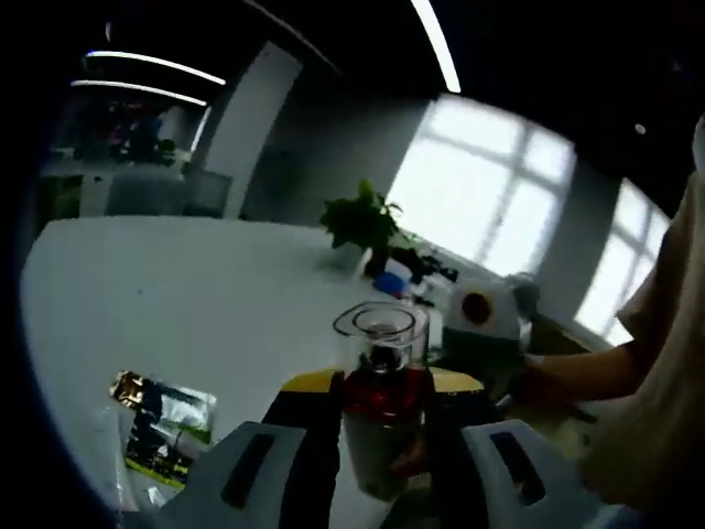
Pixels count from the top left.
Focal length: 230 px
The scene depth at point (x=350, y=297) is 79 centimetres.
The distance from point (x=261, y=236) to point (x=478, y=184) is 205 centimetres.
The direct distance between point (x=350, y=297) and point (x=327, y=118) works out to 280 centimetres.
Between point (x=461, y=171) and point (x=510, y=354), the lens is nearest to point (x=510, y=354).
The depth of point (x=261, y=236) is 98 centimetres.
The photo places point (x=314, y=256) at a depth of 103 centimetres.
The scene depth at point (x=478, y=184) is 209 centimetres.
